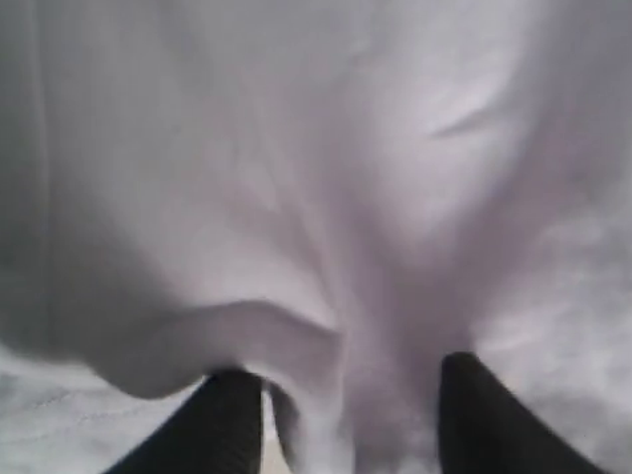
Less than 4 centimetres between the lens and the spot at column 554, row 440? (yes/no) no
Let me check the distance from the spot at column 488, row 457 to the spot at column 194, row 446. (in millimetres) approx. 39 millimetres
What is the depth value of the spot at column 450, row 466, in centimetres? approx. 11.1 centimetres
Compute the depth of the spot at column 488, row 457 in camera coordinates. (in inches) approx. 3.5 inches
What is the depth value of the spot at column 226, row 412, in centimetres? approx. 9.5 centimetres
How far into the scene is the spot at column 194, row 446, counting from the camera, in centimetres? approx. 8.5 centimetres
